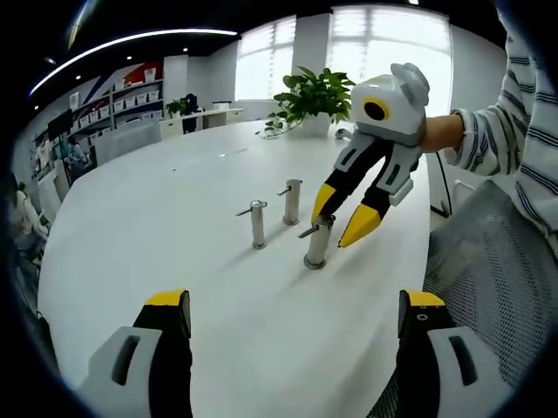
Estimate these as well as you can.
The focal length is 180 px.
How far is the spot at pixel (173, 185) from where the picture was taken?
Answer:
0.360 metres.
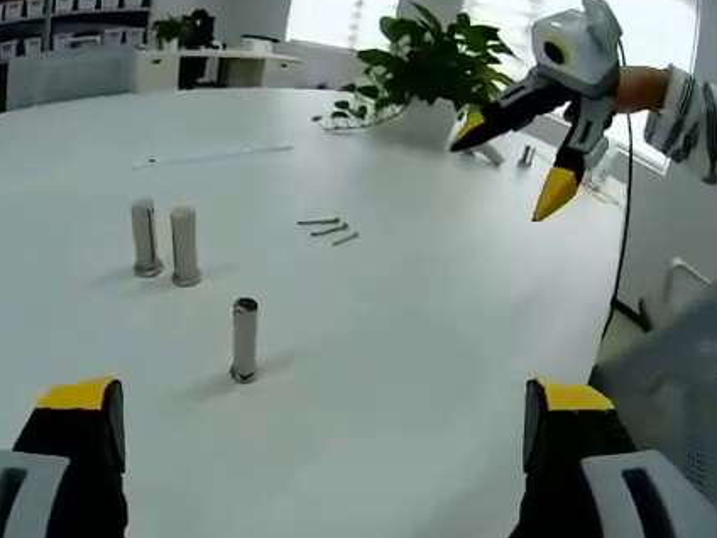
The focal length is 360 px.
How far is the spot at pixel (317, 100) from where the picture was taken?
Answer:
1.081 metres.
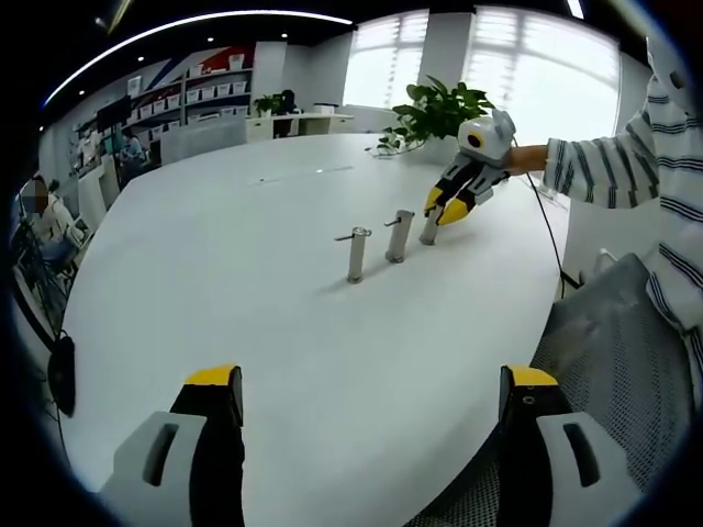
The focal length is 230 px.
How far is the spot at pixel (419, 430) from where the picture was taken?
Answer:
0.143 metres.
